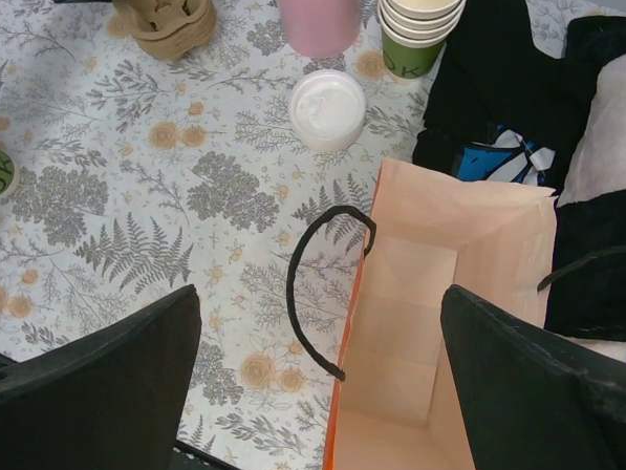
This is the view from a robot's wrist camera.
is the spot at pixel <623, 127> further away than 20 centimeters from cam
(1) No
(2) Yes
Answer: 2
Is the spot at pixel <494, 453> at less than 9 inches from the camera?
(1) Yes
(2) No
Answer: 1
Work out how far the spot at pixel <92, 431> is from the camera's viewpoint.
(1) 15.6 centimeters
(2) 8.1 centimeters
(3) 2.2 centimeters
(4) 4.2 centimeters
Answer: 2
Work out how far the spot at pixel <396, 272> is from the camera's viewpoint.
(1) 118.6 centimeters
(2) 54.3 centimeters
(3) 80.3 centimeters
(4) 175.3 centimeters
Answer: 2
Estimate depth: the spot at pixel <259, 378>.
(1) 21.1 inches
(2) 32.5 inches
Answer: 1
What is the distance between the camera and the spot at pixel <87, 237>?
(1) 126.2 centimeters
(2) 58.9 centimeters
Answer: 2
